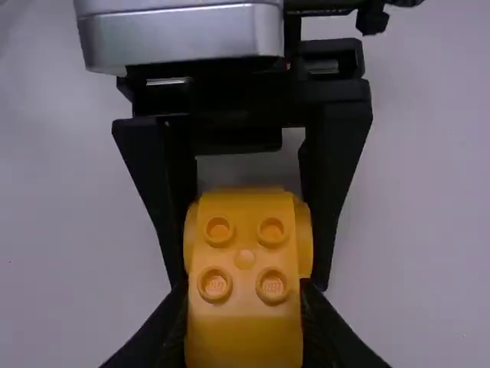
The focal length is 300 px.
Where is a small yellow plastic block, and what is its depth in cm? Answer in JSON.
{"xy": [249, 238], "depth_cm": 9.5}
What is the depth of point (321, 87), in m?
0.111
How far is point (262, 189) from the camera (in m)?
0.110
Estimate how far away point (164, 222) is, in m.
0.121
